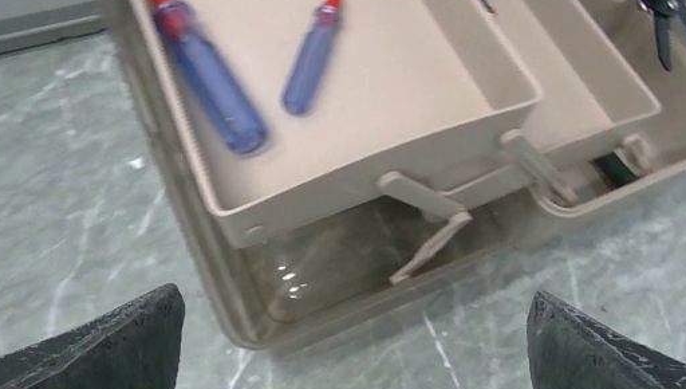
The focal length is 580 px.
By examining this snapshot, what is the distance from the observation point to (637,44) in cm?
53.0

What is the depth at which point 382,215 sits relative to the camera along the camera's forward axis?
1.668ft

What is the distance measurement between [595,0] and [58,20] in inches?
19.99

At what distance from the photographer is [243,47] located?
33.8 cm

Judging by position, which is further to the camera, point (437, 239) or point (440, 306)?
point (440, 306)

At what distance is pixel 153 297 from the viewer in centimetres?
13.3

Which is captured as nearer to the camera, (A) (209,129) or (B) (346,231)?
(A) (209,129)

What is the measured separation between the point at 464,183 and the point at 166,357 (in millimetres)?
234

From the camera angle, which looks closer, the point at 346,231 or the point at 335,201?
the point at 335,201

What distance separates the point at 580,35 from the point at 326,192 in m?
0.253

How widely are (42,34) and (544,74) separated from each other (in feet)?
1.483

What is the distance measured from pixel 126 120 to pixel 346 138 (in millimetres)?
304

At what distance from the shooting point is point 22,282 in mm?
467

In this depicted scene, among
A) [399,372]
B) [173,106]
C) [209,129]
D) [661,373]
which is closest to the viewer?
[661,373]

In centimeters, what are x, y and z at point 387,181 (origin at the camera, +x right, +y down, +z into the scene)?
(2.2, -0.6, 28.2)

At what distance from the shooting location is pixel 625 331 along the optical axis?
0.466 m

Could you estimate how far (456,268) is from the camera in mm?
478

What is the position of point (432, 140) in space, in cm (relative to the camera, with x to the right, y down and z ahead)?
(4.3, -2.5, 27.6)

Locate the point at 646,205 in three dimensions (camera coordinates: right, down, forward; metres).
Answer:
(0.286, 0.011, 0.525)

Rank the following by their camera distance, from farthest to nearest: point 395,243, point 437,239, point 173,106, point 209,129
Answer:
point 395,243
point 437,239
point 209,129
point 173,106

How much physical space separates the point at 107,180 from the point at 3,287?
11.7 centimetres

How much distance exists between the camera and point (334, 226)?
50.2 centimetres

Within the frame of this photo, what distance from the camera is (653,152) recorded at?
0.542 metres
